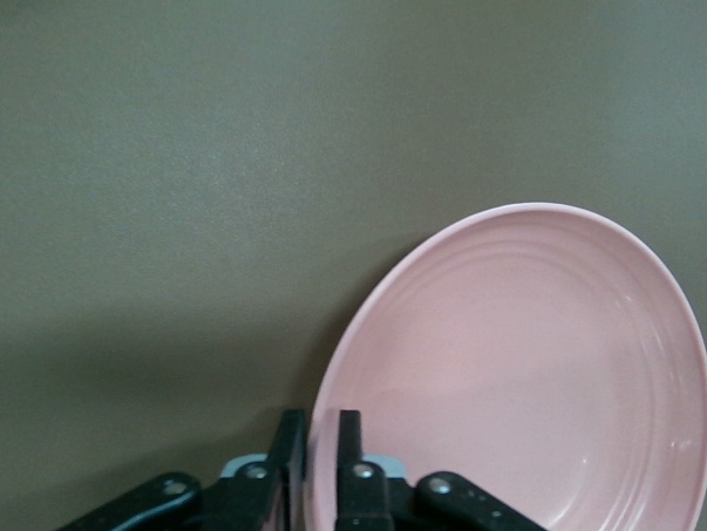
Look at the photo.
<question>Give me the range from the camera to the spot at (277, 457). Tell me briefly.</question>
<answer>Looks like 5.0 inches.</answer>
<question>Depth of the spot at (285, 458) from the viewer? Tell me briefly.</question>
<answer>Roughly 5.1 inches from the viewpoint.</answer>
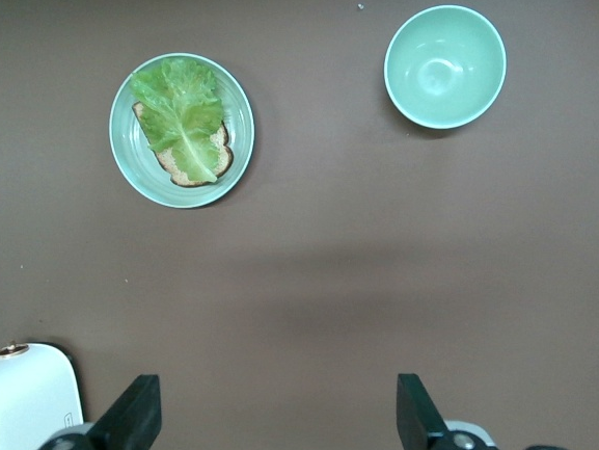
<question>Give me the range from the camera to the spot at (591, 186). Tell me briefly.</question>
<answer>Looks like 19.5 inches.</answer>
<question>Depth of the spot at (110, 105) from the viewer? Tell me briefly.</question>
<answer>Roughly 22.5 inches from the viewpoint.</answer>
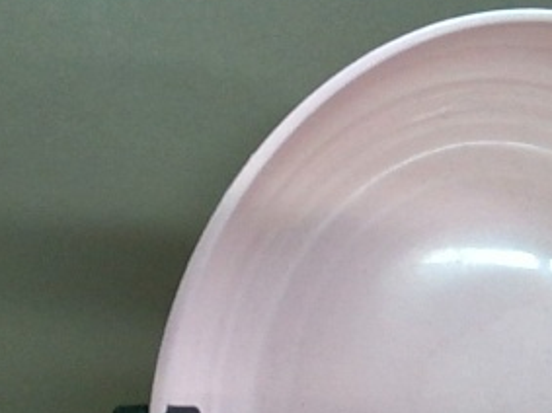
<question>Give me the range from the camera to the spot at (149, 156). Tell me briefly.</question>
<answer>Looks like 11.0 inches.</answer>
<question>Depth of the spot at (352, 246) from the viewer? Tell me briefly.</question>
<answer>Roughly 7.5 inches from the viewpoint.</answer>
